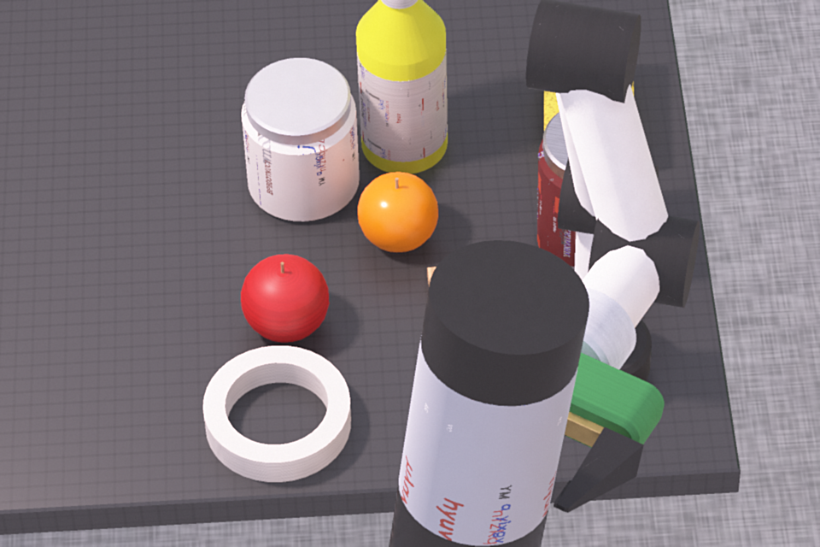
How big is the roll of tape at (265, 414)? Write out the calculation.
True span ≈ 10.7 cm
Endpoints: (204, 414), (350, 414)
Apparent span = 350 - 204 = 146 px
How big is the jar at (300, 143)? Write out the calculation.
True span ≈ 12.6 cm
Endpoints: (295, 58), (305, 221)
Apparent span = √((305 - 295)² + (221 - 58)²) = 163 px
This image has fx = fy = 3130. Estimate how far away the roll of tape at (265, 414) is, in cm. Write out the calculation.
Depth = focal length · true span / apparent span = 3130 · 10.7 / 146 = 229.4 cm
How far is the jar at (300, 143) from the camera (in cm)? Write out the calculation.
Depth = focal length · true span / apparent span = 3130 · 12.6 / 163 = 242.0 cm
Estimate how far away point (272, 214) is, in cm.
243.8
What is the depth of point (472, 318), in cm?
167.9
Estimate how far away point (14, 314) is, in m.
2.38
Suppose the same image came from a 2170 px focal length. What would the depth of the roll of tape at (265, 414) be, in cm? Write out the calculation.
Depth = focal length · true span / apparent span = 2170 · 10.7 / 146 = 159.0 cm
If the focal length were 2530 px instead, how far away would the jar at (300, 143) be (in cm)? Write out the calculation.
Depth = focal length · true span / apparent span = 2530 · 12.6 / 163 = 195.6 cm
